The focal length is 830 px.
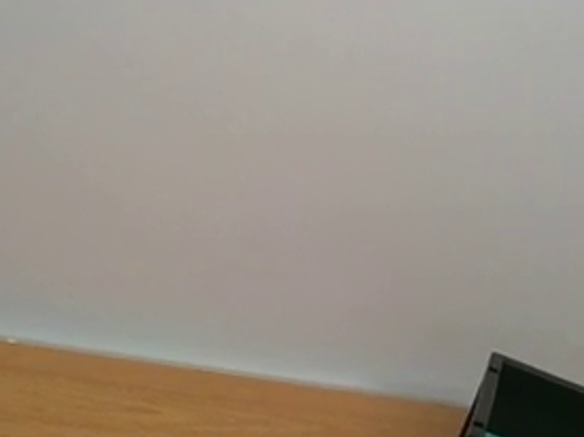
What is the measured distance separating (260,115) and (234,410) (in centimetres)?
21.4

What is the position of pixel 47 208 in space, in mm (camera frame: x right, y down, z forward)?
(-176, -6, 610)

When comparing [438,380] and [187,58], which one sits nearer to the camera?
[187,58]

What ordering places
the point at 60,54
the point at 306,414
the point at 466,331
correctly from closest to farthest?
the point at 60,54
the point at 306,414
the point at 466,331

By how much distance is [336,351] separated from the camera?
2.262ft

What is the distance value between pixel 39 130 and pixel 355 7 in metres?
0.23

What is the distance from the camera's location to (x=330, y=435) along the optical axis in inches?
23.41

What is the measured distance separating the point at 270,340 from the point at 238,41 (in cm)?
23.9

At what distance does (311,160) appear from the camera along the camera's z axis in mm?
627

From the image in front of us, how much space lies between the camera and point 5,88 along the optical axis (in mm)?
578

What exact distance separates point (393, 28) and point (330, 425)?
0.29 metres

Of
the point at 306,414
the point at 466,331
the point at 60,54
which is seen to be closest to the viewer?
the point at 60,54

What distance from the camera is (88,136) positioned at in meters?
0.60

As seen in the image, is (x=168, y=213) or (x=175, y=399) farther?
(x=168, y=213)

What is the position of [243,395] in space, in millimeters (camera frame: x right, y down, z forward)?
(-37, 134, 617)

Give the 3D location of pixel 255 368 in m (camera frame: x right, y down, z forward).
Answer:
(-0.030, 0.125, 0.685)

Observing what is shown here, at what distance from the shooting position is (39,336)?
2.117 ft

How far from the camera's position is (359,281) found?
2.199 ft

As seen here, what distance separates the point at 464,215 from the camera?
663 millimetres

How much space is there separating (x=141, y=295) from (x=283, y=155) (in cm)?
15.5

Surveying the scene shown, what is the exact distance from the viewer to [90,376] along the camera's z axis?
1.936 feet

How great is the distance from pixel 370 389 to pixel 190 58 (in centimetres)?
31.7
